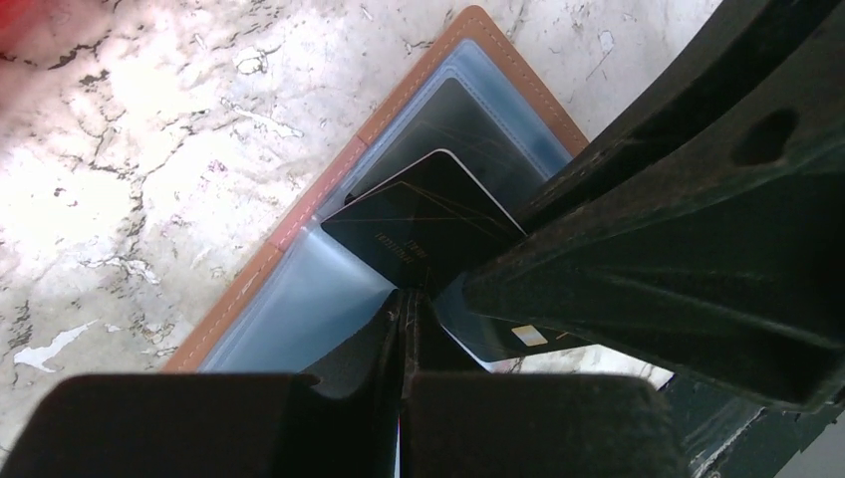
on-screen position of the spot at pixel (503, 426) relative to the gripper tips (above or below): below
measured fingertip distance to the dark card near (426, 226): 4 cm
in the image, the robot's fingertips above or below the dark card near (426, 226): below
